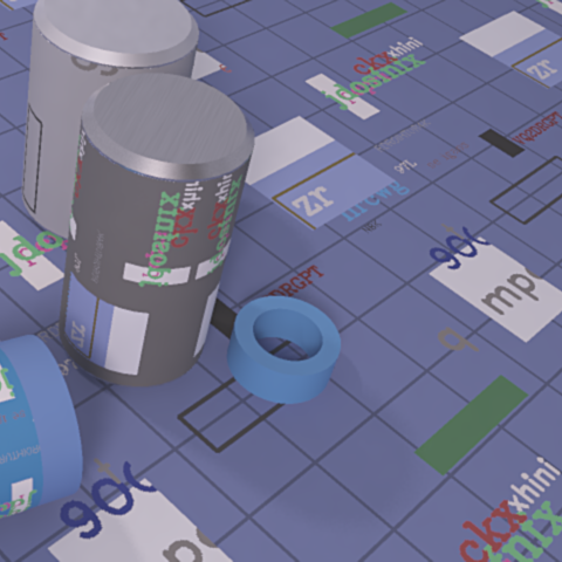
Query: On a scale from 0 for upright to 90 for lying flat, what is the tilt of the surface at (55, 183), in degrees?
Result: 0°.
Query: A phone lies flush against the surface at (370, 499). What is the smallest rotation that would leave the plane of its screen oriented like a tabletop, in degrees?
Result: 0°.
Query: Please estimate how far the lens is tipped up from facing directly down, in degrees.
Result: 49°.
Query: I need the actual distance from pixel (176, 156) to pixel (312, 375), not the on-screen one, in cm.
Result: 13 centimetres.
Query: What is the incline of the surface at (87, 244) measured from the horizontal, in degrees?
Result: 90°.
